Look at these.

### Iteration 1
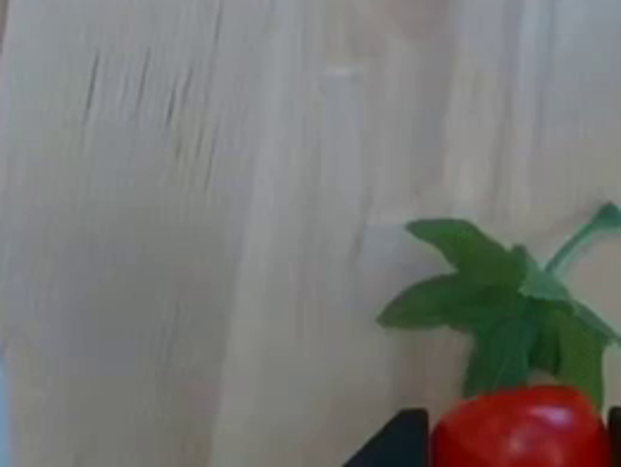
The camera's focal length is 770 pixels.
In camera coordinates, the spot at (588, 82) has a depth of 119 mm.

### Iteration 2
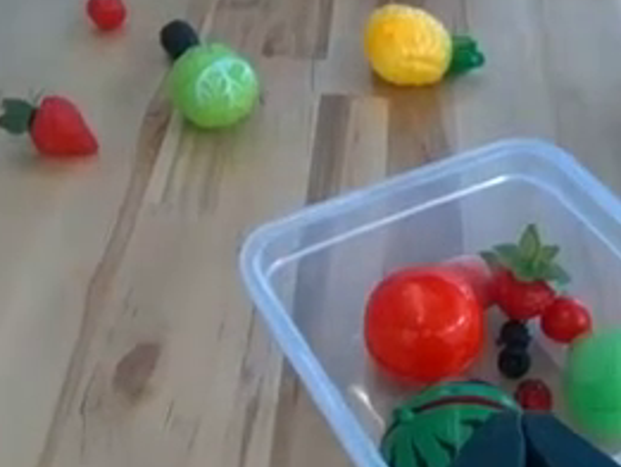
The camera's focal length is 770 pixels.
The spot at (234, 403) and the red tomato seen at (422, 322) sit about 96 mm from each other.
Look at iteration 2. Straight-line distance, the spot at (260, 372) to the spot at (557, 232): 187 mm.
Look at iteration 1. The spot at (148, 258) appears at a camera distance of 128 mm.
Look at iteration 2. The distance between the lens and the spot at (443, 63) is 516 mm.
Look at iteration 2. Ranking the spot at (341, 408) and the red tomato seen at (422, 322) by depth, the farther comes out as the red tomato seen at (422, 322).
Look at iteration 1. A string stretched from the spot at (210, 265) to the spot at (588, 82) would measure 66 mm.
